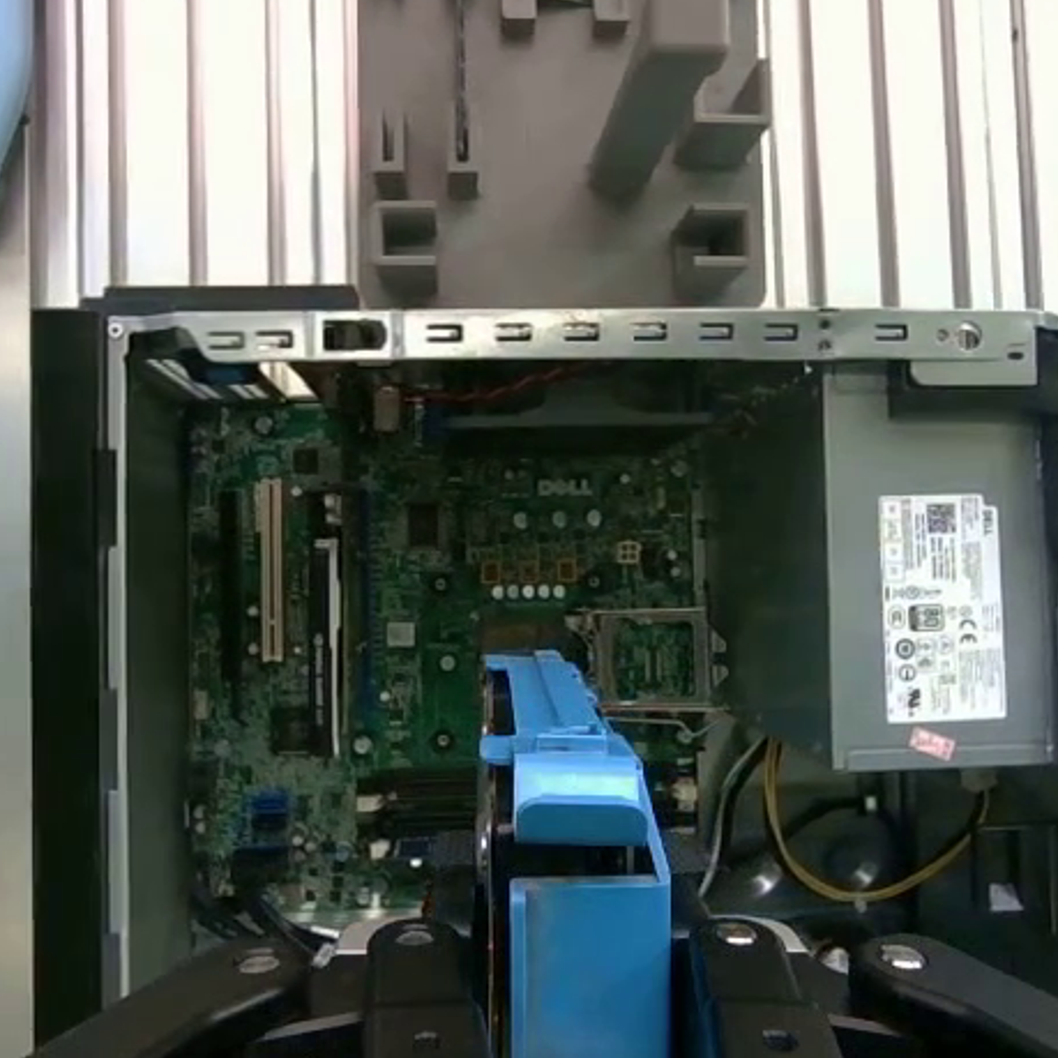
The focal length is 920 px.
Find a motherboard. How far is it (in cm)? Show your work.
Pixel: (369, 734)
Endpoints: (192, 664), (713, 664)
Span in the image = 713 - 192 = 521 px
Real span: about 24.6 cm
Distance = focal length * real span / span in the image = 920 * 24.6 / 521 = 43.4 cm
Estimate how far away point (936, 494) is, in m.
0.314
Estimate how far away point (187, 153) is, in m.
0.464
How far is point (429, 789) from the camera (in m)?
0.434
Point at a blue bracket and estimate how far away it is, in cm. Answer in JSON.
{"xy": [588, 934], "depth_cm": 11.8}
